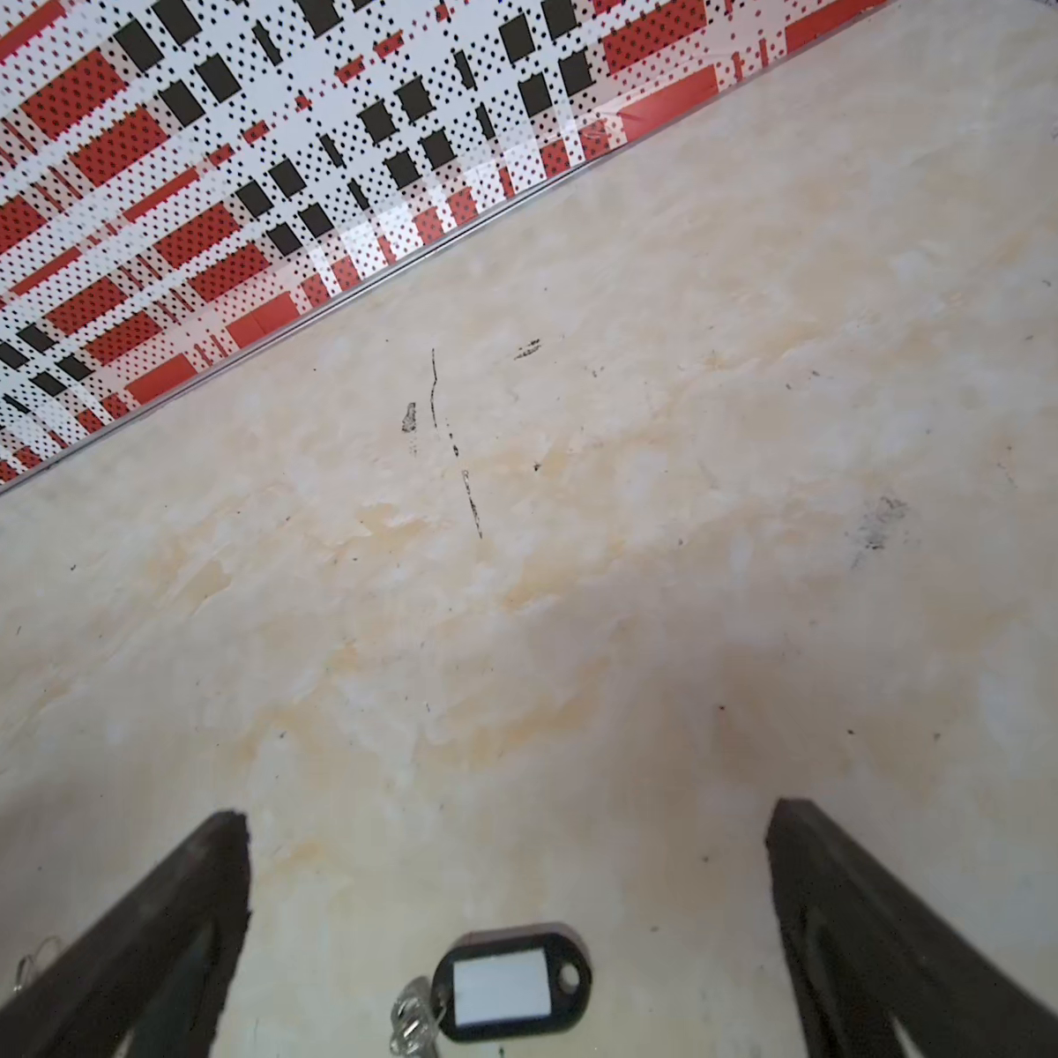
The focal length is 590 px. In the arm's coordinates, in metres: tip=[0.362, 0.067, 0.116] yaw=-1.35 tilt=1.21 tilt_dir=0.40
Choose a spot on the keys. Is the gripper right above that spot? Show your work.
Keys: pixel (509, 984)
Spot straight below the gripper: (657, 938)
Offset right in the picture ≈ -0.044 m
Offset up in the picture ≈ -0.008 m
Picture right, in the arm's axes = (cos(yaw), sin(yaw)) = (cos(-1.35), sin(-1.35)) = (0.219, -0.976)
Picture up, in the arm's axes = (-sin(yaw), cos(yaw)) = (0.976, 0.219)
Move = offset right × picture right + offset up × picture up = -0.044 × (0.219, -0.976) + (-0.008) × (0.976, 0.219) = (-0.017, 0.041) m
Goal = tip + move = (0.362, 0.067) + (-0.017, 0.041) = (0.345, 0.108) m
Length of the move = √((-0.017)² + 0.041²) = 0.044 m
Lined up (within 0.02 m)? 0.044 ≥ 0.02, so no
